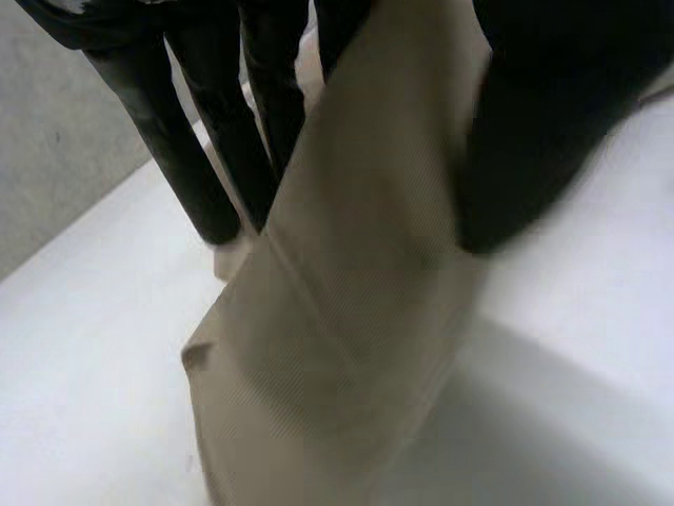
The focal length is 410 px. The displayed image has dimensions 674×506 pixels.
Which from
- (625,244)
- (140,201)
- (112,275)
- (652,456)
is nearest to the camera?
(652,456)

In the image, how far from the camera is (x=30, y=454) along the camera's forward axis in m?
0.255

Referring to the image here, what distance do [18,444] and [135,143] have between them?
489mm

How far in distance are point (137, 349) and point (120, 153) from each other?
47.0 cm

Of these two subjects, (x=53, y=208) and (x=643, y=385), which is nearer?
(x=643, y=385)

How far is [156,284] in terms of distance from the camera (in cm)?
32.8

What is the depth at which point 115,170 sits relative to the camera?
638 mm

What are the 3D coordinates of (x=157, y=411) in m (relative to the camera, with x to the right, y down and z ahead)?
(-0.097, 0.083, 0.221)

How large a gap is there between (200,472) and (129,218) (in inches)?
15.26

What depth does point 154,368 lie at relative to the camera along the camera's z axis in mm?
250

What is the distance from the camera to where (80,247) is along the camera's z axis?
51.0cm

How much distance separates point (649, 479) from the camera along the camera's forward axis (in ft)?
0.369

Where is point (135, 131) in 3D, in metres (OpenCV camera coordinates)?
(-0.315, -0.195, 0.638)

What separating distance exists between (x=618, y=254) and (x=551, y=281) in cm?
2.8

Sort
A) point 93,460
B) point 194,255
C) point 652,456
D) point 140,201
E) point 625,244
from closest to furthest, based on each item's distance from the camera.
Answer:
1. point 652,456
2. point 625,244
3. point 93,460
4. point 194,255
5. point 140,201

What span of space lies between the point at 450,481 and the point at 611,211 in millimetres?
131

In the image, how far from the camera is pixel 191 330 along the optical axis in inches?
10.14

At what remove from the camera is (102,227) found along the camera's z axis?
52.2 cm

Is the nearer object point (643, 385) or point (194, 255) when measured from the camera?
point (643, 385)

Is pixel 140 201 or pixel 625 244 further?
pixel 140 201

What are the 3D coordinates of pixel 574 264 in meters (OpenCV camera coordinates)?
(0.095, 0.003, 0.166)

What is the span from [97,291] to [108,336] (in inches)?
3.74

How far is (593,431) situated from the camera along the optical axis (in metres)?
0.124
